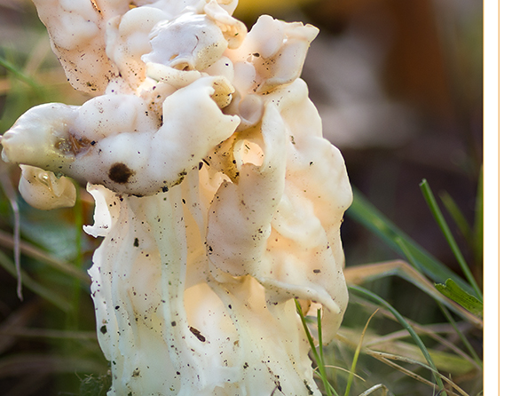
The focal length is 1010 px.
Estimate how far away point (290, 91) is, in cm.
13.7
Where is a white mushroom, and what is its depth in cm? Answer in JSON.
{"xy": [190, 202], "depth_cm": 14.1}
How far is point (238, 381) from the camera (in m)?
0.139
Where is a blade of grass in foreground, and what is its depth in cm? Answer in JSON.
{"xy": [401, 241], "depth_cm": 17.2}
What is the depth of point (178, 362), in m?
0.139
